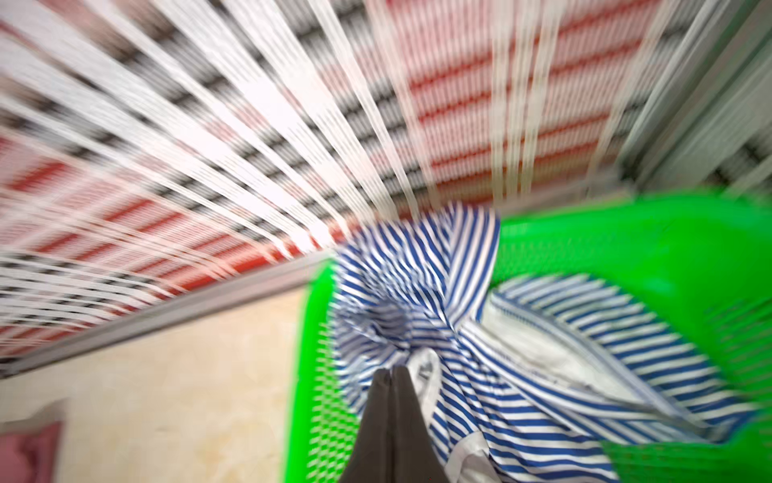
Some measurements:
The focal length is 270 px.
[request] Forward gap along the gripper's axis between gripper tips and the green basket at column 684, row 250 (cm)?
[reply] 12.4cm.
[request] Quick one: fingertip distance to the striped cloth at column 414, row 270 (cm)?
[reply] 16.3cm.
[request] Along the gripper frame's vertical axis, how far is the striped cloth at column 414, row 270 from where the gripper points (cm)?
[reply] 5.5cm down.
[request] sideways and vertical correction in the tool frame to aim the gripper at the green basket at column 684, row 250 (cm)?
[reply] 24.0cm right, 2.0cm down.
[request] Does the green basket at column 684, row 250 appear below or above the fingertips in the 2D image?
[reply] Above.
